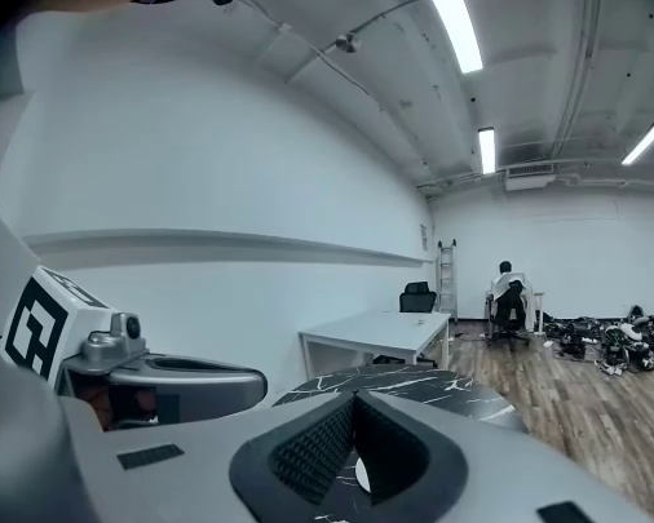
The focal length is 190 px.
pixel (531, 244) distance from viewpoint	2.6 m.
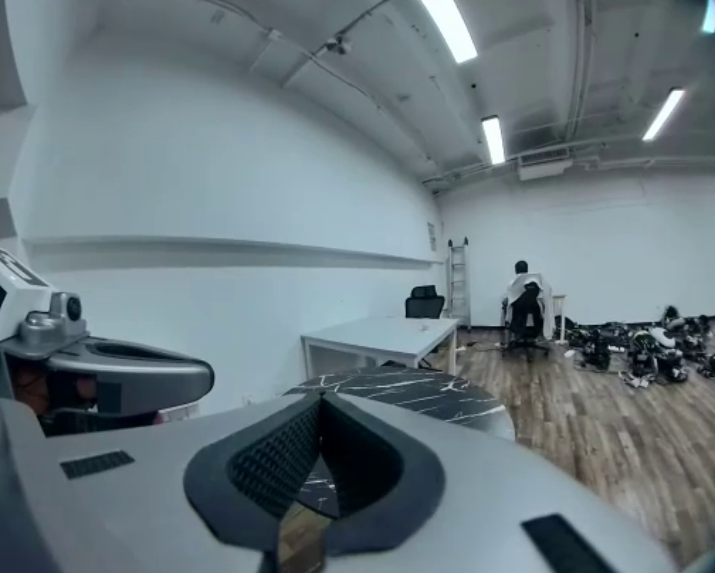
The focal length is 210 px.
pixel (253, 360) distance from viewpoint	1.3 m.
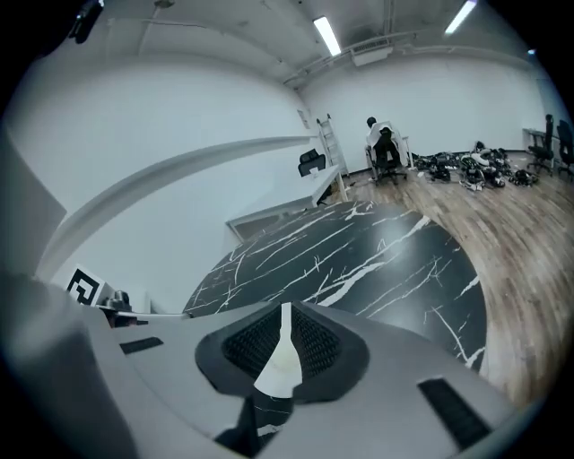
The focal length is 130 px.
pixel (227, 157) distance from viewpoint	1.4 m.
